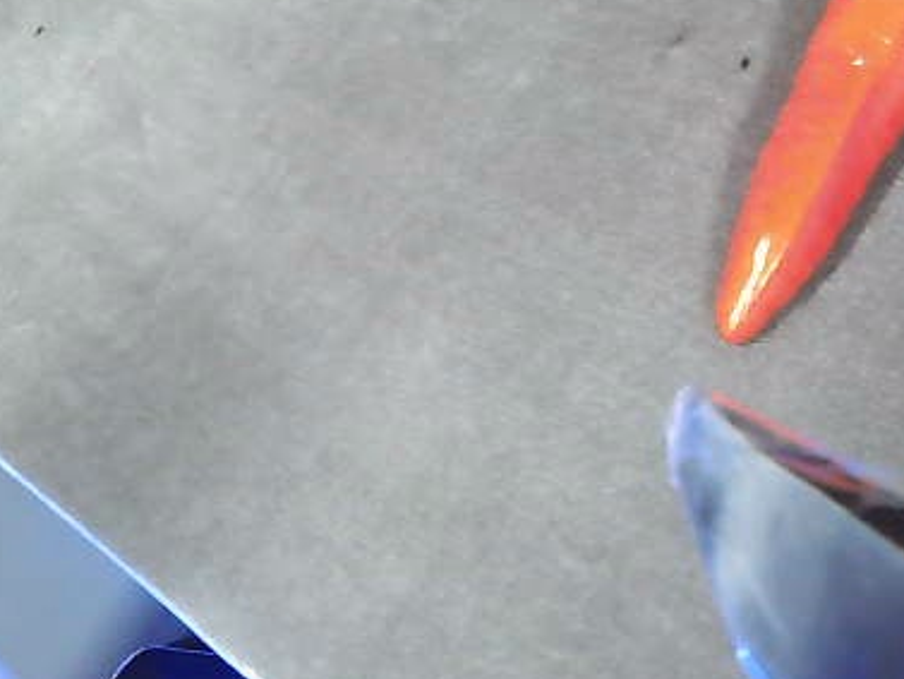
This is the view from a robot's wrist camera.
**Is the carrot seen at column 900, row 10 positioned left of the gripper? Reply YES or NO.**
NO

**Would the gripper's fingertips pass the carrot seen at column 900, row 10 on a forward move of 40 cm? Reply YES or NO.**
YES

